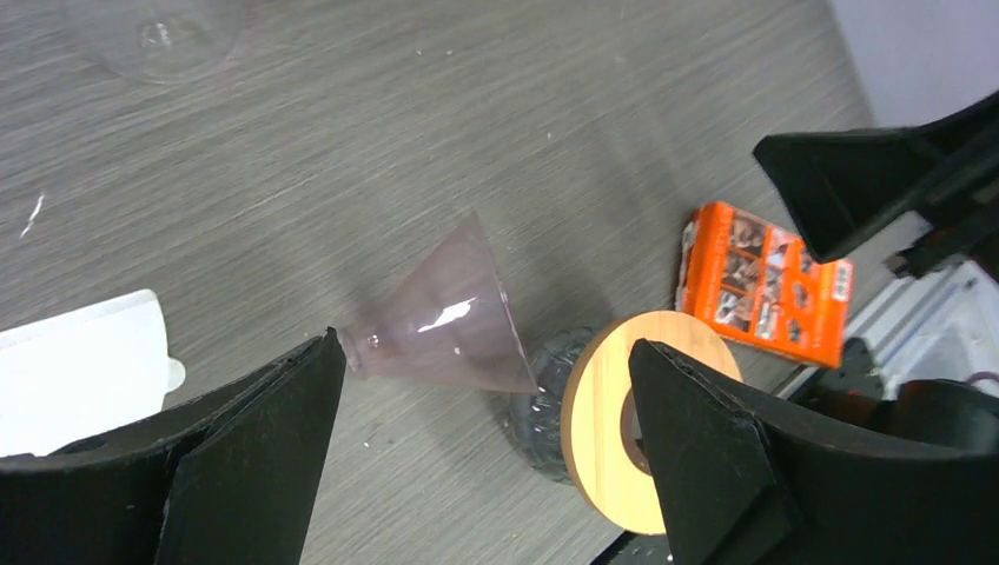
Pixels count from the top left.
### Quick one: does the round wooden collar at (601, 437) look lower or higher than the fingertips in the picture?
lower

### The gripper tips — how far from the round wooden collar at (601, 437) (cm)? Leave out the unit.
13.8

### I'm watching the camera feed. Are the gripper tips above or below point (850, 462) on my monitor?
above

